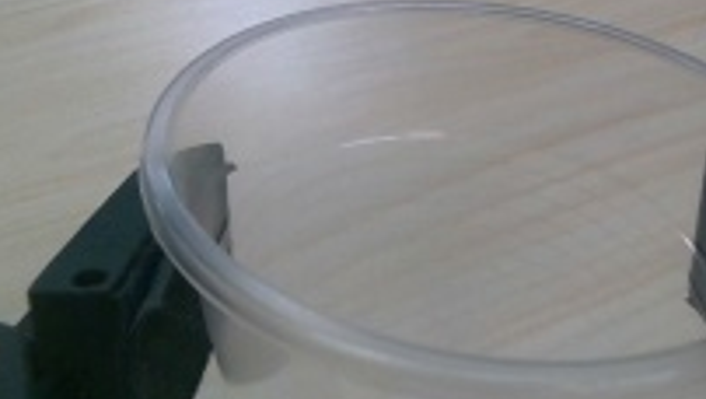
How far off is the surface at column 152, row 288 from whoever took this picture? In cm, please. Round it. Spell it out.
eight centimetres

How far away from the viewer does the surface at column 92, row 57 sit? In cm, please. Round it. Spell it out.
twenty-five centimetres

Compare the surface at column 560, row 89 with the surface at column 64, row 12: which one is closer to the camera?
the surface at column 560, row 89

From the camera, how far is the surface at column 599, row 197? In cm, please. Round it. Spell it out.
eleven centimetres

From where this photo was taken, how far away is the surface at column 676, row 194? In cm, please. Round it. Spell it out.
ten centimetres

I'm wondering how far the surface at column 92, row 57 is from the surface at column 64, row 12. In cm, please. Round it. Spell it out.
three centimetres

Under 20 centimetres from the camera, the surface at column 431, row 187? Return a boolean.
true

